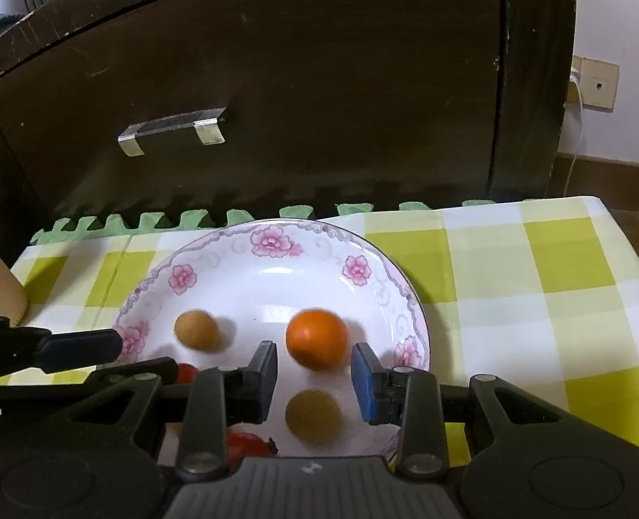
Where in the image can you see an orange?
(316,339)

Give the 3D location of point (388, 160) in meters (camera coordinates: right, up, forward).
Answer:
(0.049, 0.070, 0.256)

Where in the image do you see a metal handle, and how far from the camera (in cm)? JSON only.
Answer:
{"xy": [171, 125], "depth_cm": 24.2}

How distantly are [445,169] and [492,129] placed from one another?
0.150 ft

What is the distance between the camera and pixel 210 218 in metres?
0.315

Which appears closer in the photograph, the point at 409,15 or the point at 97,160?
the point at 409,15

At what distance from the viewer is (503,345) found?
19.0cm

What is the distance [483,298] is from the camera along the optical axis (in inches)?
8.30

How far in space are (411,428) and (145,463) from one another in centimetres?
5.1

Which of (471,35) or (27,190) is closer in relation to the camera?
(471,35)

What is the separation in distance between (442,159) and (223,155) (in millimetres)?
161

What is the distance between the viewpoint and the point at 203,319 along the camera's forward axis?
211 mm

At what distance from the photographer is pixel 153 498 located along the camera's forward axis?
0.044 metres

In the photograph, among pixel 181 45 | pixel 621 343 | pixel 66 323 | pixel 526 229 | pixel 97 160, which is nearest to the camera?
pixel 621 343

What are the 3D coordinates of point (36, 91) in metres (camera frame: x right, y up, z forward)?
(-0.251, 0.151, 0.241)

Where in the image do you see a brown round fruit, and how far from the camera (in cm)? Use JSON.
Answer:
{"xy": [196, 329], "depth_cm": 20.5}

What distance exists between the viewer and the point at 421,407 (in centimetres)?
7.8

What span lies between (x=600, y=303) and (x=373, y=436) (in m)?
0.162

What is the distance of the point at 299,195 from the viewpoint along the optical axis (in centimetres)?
29.2

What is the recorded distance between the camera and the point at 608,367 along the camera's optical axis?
0.161m
